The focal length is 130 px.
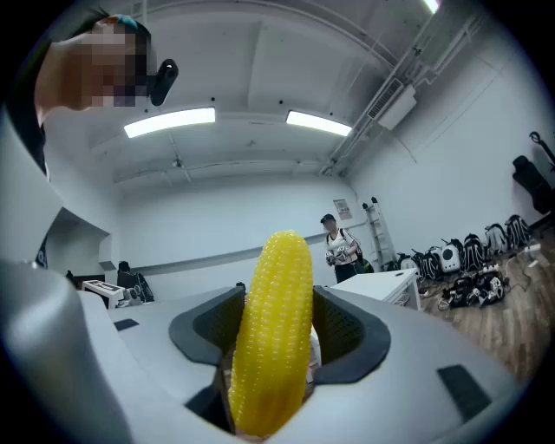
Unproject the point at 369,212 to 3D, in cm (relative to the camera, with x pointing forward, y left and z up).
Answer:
(288.6, -231.2, 23.6)

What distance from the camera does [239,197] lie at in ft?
8.34

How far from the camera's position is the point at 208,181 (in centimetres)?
252.2

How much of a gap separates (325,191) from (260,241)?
1982 mm

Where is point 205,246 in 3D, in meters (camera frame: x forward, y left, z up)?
(2.103, 1.249, -0.427)

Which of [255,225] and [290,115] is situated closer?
[290,115]

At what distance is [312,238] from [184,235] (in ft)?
8.14

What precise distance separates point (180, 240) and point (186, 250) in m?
0.22

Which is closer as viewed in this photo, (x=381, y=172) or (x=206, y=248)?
(x=206, y=248)

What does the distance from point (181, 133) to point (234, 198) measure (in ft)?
4.90

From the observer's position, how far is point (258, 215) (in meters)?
2.49

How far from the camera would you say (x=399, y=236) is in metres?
2.23

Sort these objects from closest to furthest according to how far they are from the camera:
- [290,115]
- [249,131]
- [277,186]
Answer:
[290,115]
[249,131]
[277,186]

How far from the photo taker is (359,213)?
9.953ft

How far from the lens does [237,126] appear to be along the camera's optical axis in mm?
1849

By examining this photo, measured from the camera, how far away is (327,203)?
2925 millimetres

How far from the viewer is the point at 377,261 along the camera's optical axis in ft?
8.65

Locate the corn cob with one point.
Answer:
[271, 334]
